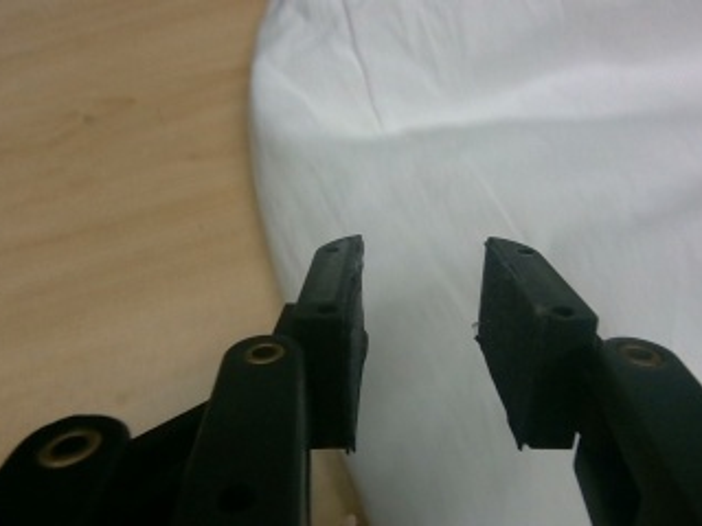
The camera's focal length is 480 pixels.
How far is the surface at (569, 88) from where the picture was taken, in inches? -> 9.1 in
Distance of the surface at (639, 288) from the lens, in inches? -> 6.8 in
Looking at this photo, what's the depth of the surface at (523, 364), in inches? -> 3.2 in
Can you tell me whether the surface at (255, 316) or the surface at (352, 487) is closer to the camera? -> the surface at (352, 487)
